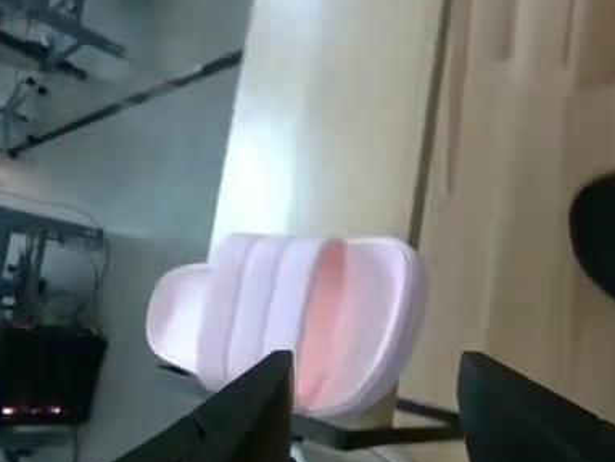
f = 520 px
Do you know how far the fingertips are from the shelved pink slide @ (295, 316)?
[A] 0.019 meters [B] 0.038 meters [C] 0.157 meters [D] 0.077 meters

C

